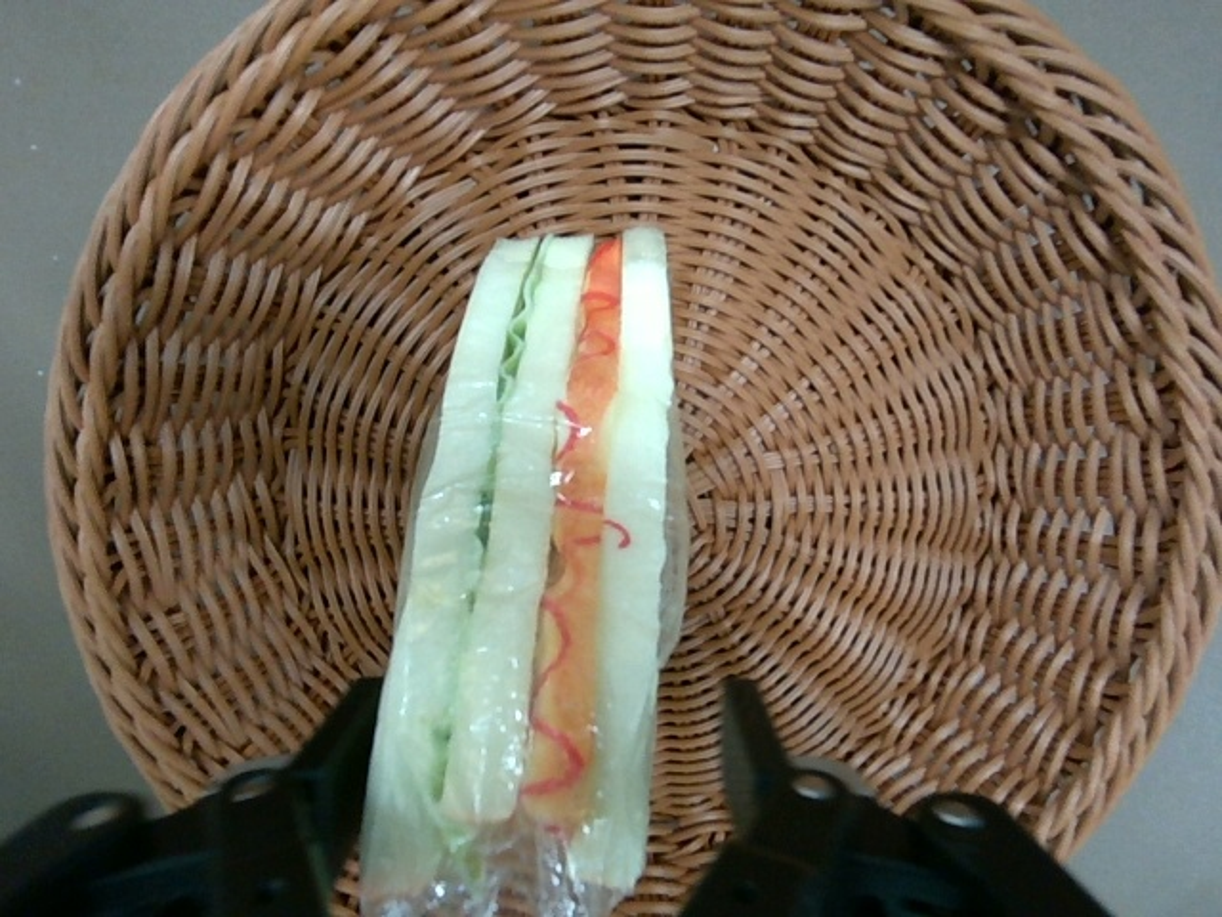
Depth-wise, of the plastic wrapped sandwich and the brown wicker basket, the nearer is the plastic wrapped sandwich.
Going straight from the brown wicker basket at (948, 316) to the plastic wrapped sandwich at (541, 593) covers 0.152 meters.
